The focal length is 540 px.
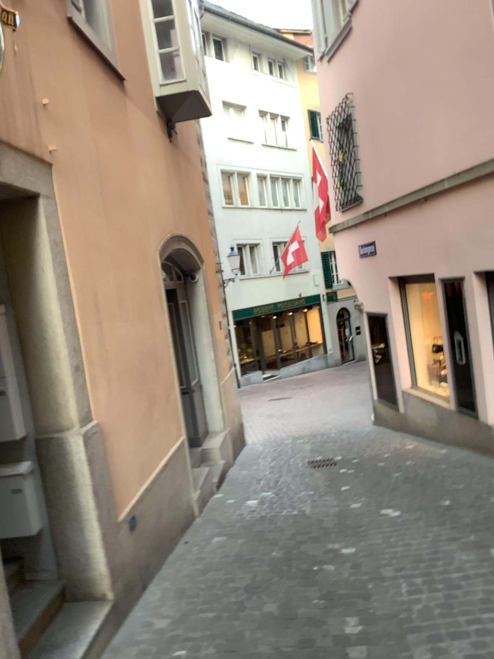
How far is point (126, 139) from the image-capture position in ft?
15.6

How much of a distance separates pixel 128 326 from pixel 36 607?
198 centimetres

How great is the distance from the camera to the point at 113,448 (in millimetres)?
3668

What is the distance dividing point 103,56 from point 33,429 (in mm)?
3092

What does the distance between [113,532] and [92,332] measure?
1282 millimetres

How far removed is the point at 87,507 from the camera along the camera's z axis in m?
3.19

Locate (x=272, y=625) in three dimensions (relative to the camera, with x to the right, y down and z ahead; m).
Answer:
(0.14, 1.67, 3.04)

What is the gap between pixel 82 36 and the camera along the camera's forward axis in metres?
4.03

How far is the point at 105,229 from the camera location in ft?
13.0

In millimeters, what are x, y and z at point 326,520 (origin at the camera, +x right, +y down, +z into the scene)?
(692, 1690, 4758)

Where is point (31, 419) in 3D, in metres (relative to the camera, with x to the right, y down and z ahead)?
(-1.31, 0.56, 3.27)

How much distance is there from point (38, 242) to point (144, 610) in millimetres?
2362

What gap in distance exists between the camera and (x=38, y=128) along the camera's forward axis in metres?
3.06

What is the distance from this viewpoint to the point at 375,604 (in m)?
3.16

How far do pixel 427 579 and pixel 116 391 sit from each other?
2376 millimetres

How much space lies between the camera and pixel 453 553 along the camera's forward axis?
12.3ft

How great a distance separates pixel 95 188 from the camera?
3.88 m
